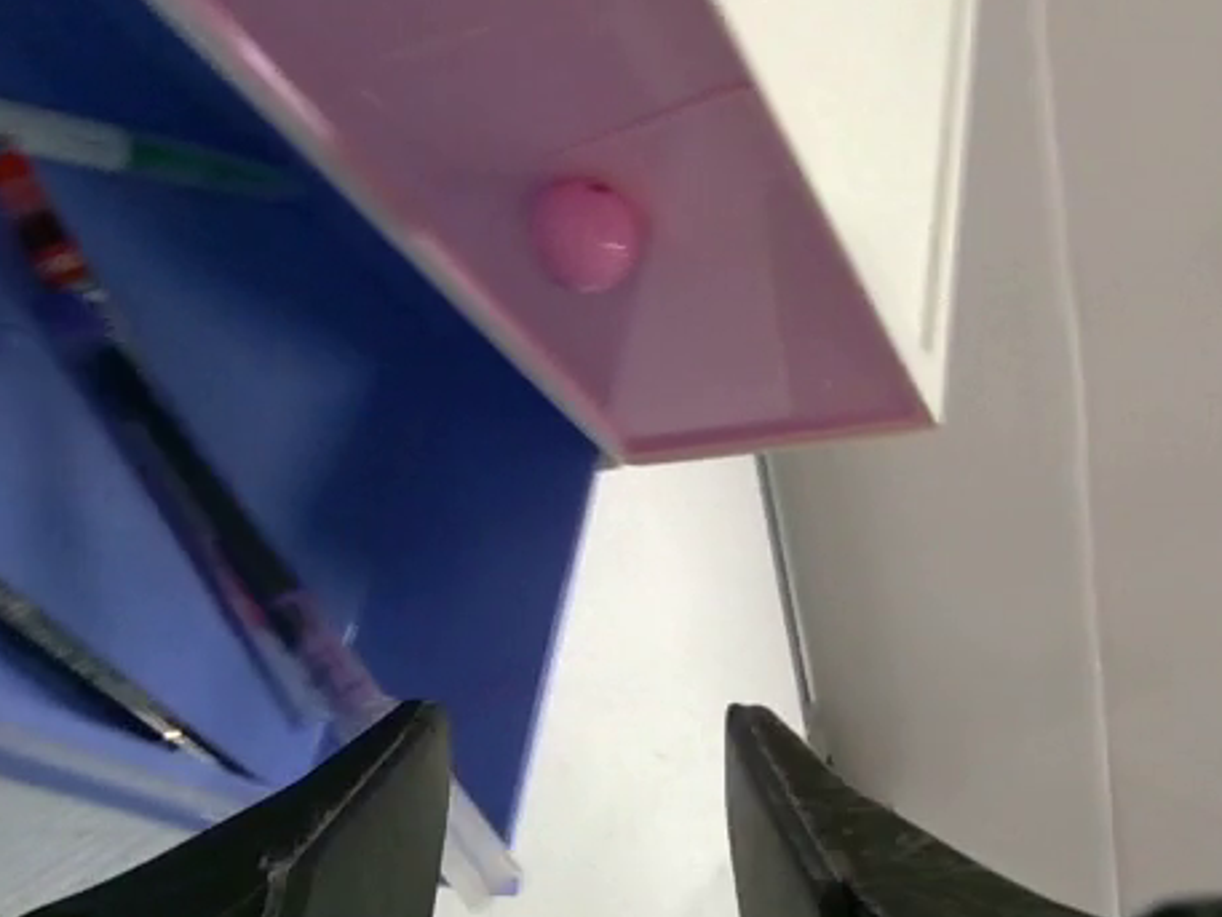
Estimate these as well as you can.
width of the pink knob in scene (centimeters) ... 2.0
